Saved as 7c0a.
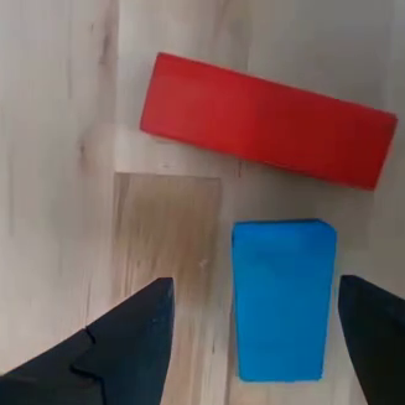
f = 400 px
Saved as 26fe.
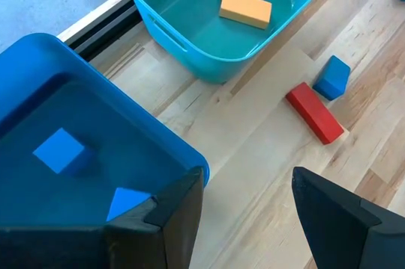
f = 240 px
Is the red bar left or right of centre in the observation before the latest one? Right.
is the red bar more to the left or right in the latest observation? Right.
